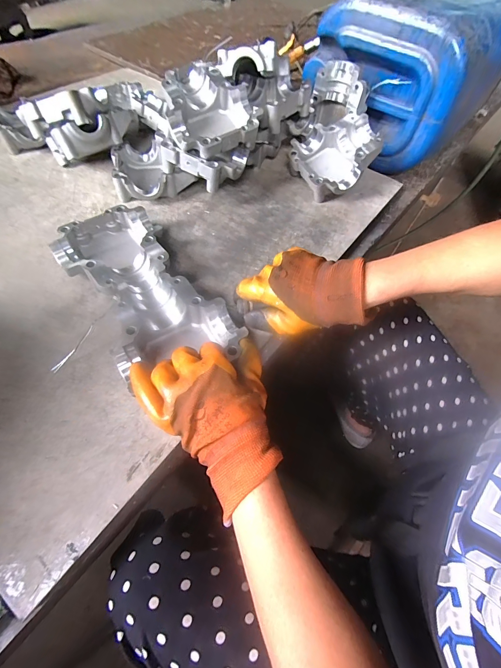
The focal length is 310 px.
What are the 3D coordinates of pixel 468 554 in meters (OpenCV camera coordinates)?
(0.112, 0.113, 0.160)

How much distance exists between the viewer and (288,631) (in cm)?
20.7

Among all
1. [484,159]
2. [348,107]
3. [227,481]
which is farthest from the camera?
[484,159]

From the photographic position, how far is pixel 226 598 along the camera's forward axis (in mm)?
273

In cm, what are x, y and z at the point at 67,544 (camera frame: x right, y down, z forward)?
(-15.9, 18.2, 26.9)

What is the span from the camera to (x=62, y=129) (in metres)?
0.48

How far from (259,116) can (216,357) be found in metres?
0.41

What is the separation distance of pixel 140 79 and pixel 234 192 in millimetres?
545

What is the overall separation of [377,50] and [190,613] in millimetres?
801

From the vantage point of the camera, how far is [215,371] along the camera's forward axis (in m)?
0.28

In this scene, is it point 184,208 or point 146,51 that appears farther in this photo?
point 146,51

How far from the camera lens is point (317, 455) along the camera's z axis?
0.76 metres

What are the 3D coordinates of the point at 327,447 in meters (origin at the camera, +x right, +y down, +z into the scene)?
(0.191, 0.282, 0.769)

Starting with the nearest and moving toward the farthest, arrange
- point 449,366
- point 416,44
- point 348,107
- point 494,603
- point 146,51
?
point 494,603
point 449,366
point 416,44
point 348,107
point 146,51

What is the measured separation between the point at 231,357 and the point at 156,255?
0.584 ft

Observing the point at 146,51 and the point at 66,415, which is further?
the point at 146,51

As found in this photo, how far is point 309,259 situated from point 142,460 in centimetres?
26.6

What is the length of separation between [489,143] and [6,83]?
1971 millimetres

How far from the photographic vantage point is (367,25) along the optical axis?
505mm

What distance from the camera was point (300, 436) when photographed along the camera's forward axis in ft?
2.56

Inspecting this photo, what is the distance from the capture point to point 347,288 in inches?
12.16

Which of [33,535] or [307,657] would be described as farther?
[33,535]

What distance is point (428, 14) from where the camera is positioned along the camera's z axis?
0.47 m
